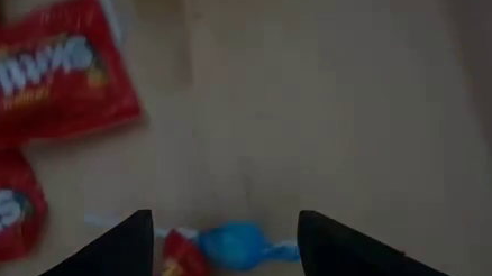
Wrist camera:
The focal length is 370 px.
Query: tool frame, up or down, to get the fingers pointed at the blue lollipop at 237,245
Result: down
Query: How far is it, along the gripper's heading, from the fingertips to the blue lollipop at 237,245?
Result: about 25 mm
